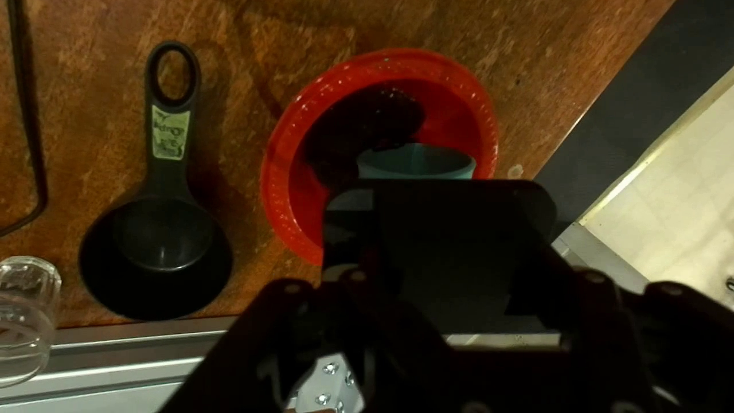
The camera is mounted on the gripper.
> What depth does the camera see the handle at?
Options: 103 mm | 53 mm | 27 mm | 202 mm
202 mm
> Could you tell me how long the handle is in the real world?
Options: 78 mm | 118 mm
78 mm
